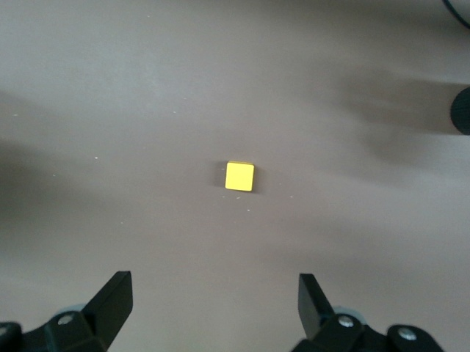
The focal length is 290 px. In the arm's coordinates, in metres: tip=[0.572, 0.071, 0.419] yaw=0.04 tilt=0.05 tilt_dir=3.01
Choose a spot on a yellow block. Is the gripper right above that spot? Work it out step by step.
Yellow block: at (239, 180)
Spot straight below the gripper: (239, 186)
Offset right in the picture ≈ -0.001 m
Offset up in the picture ≈ 0.013 m
Picture right, in the arm's axes = (cos(yaw), sin(yaw)) = (cos(0.04), sin(0.04)) = (0.999, 0.040)
Picture up, in the arm's axes = (-sin(yaw), cos(yaw)) = (-0.040, 0.999)
Move = offset right * picture right + offset up * picture up = -0.001 * (0.999, 0.040) + 0.013 * (-0.040, 0.999) = (-0.002, 0.013) m
Target = tip + move = (0.572, 0.071) + (-0.002, 0.013) = (0.570, 0.084) m
Length of the move = sqrt((-0.002)^2 + 0.013^2) = 0.013 m
Lined up (within 0.02 m)? 0.013 < 0.02, so yes
